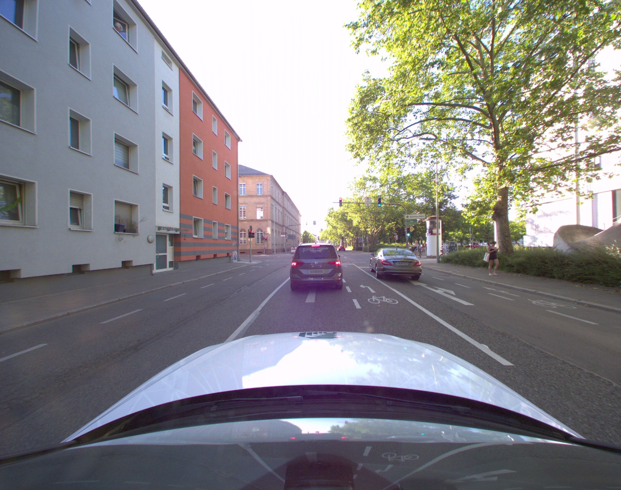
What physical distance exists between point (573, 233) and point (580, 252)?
2538 mm

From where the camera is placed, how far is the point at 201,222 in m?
16.5

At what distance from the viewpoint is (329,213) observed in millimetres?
65541

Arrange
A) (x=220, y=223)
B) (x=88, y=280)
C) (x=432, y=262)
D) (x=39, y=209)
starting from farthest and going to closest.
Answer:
(x=220, y=223) → (x=432, y=262) → (x=88, y=280) → (x=39, y=209)

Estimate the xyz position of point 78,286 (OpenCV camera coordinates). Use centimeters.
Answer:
(-833, 151, 818)

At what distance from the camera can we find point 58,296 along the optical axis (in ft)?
23.5

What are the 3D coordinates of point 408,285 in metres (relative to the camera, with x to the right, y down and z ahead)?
(3.50, 1.54, 8.73)

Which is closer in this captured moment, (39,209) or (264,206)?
(39,209)

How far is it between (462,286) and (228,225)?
18341mm

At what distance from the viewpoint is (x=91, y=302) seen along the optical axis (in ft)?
21.3

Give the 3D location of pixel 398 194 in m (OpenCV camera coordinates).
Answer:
(17.37, -10.11, 48.15)

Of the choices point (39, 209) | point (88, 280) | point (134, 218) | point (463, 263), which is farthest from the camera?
point (463, 263)

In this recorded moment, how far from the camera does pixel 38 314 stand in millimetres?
5420

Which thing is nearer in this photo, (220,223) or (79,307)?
(79,307)

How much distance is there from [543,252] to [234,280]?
13065 mm

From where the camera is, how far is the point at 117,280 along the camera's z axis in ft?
31.9

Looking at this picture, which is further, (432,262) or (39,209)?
(432,262)

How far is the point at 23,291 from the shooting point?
668cm

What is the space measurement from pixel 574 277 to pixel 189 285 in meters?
14.5

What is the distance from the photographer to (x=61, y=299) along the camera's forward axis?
6.73m

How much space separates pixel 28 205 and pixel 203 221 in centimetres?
963

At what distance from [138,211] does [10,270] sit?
4.88m

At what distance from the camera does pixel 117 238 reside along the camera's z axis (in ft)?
31.3
